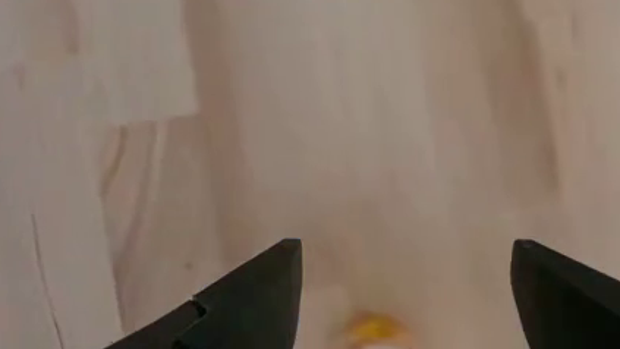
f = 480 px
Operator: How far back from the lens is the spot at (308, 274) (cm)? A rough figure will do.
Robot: roughly 19 cm
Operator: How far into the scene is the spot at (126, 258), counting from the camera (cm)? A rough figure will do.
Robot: roughly 20 cm
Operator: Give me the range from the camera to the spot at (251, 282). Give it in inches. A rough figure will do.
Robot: roughly 3 in
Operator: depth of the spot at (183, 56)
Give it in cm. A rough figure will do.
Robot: roughly 20 cm
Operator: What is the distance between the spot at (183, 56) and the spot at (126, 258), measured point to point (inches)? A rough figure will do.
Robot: roughly 3 in
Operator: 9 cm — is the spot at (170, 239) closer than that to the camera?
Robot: no
